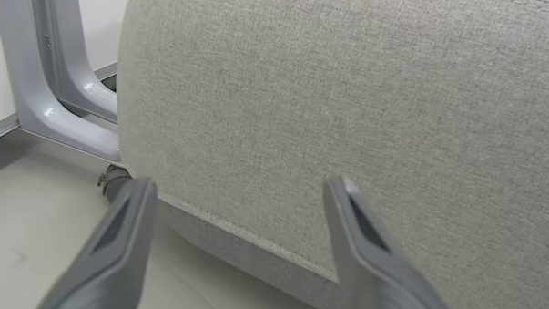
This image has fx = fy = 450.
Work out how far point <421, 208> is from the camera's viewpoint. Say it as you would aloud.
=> Eleven inches.
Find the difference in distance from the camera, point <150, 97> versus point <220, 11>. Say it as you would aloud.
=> Two inches.
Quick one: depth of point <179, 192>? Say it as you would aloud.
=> Fifteen inches.
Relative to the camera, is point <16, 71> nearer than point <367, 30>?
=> No.
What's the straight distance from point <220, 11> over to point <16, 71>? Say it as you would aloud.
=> Fourteen inches.
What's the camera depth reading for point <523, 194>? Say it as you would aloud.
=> Ten inches.
